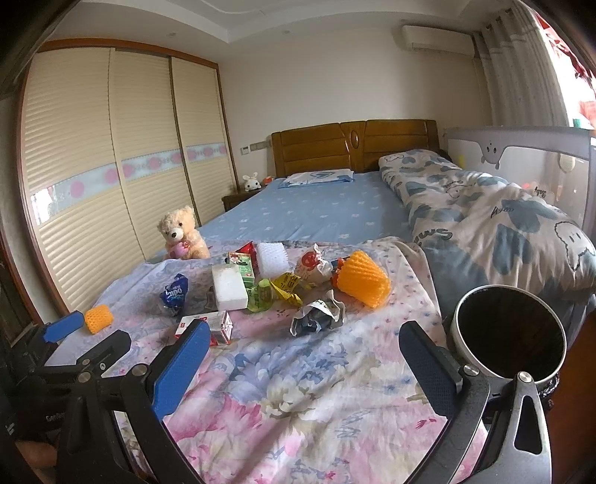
Which one is less deep in the scene, the point at x=241, y=137 or the point at x=390, y=75? the point at x=390, y=75
The point at x=291, y=203 — depth? Round it. roughly 5 ft
Does the point at x=491, y=219 sit beyond the 3 ft mark from the camera? no
How far is the point at x=392, y=179 from where the picture was taken? Round it. roughly 5 ft
